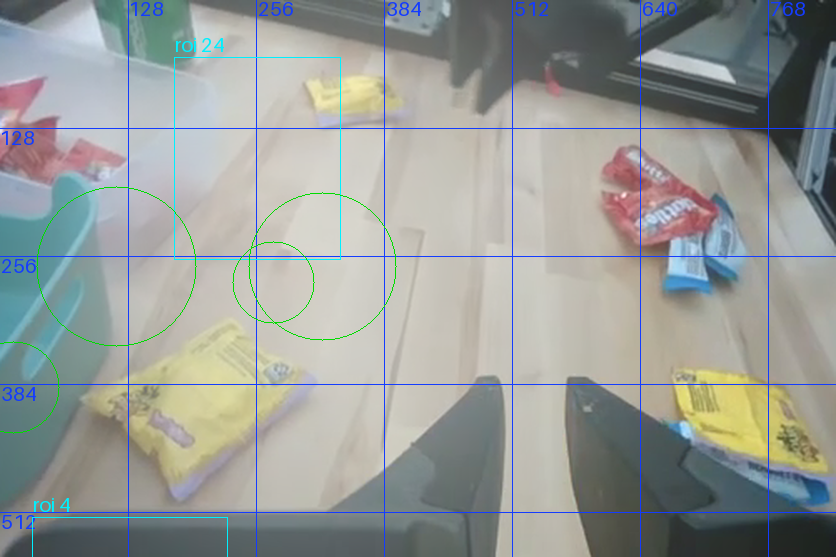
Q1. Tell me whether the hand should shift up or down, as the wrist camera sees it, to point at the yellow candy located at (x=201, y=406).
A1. Down

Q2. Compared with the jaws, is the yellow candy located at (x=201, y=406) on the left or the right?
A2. Left

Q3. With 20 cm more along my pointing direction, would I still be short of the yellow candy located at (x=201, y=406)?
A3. No

